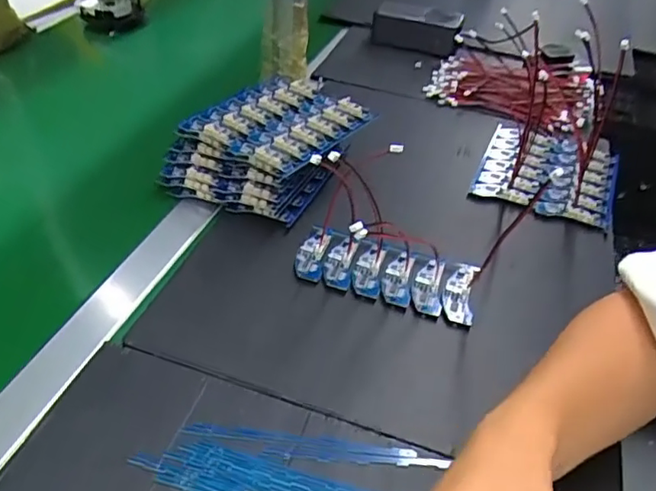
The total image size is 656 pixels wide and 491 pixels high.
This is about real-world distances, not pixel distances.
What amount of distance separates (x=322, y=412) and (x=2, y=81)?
73.8 cm

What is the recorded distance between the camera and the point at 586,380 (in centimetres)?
31.0

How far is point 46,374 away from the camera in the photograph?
1.429ft

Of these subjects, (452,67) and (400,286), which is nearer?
(400,286)

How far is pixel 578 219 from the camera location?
0.574 m

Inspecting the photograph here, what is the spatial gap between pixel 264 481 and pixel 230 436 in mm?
39

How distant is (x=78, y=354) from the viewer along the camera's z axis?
46.0 centimetres

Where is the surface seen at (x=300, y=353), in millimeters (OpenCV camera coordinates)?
(-22, 84, 445)

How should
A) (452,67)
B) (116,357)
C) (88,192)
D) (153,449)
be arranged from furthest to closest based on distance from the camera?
(88,192), (452,67), (116,357), (153,449)

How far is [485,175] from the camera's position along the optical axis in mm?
629

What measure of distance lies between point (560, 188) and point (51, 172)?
788 mm

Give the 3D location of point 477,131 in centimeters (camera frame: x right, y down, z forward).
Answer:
(18.1, -13.8, 70.4)

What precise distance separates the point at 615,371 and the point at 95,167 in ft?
3.075

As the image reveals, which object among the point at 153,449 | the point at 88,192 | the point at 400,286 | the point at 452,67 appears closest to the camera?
the point at 153,449

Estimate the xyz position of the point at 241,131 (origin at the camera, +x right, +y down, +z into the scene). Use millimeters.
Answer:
(-84, -110, 553)

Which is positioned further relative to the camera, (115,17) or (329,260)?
(115,17)

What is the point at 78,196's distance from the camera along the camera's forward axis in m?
0.996

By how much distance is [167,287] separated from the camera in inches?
18.27

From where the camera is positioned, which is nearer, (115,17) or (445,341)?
(445,341)

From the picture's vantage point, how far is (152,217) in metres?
1.088

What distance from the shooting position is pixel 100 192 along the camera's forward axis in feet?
3.338

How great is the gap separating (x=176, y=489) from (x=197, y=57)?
4.034ft

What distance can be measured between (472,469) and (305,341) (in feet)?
0.728
